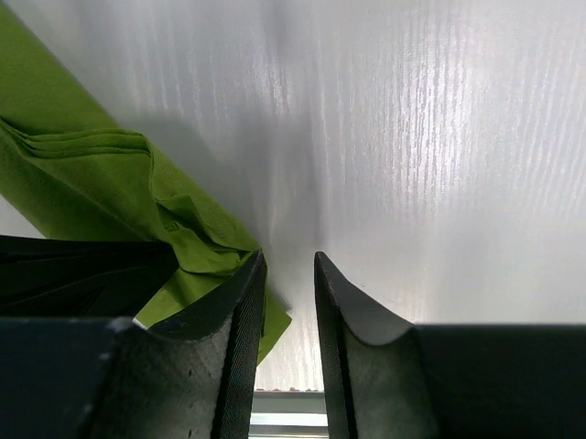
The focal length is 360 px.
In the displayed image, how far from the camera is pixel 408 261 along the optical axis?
6.16 inches

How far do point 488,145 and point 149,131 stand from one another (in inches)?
5.20

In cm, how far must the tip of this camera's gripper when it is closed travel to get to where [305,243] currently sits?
1.3

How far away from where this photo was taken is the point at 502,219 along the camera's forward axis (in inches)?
5.73

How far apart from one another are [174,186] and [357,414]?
10.6 centimetres

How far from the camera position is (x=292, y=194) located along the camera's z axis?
0.488 feet

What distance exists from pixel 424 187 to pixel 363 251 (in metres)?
0.037

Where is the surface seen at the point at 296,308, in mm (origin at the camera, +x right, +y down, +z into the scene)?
(1, 43, 171)

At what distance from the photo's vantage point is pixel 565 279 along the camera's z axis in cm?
15.4

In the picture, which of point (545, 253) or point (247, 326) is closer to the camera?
point (247, 326)

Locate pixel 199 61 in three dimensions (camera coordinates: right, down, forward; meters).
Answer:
(-0.035, -0.058, 0.132)

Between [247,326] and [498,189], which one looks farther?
[498,189]

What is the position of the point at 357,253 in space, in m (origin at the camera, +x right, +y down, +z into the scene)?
(0.028, 0.015, 0.157)

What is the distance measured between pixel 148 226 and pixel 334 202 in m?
0.076

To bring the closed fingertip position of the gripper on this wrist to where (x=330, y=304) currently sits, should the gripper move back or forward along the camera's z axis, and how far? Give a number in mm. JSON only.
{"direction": "back", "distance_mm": 56}

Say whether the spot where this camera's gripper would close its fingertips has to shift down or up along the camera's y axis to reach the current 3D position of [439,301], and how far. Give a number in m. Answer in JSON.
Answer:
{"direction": "down", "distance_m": 0.020}

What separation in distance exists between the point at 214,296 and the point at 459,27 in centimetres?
11.8

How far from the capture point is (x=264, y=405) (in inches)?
7.72

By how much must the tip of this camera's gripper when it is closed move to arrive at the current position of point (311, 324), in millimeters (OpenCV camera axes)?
(11, 33, 24)

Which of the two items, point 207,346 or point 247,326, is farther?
point 247,326

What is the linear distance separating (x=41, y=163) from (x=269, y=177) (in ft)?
0.281

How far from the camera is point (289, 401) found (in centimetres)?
19.4

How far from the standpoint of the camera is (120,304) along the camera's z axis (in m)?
0.130

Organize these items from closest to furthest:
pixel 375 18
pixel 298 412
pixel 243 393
pixel 243 393, pixel 375 18, pixel 298 412

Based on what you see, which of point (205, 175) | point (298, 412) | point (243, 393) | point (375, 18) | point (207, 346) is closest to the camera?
point (207, 346)

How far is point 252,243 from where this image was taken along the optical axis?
0.509 feet

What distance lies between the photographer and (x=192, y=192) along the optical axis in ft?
0.469
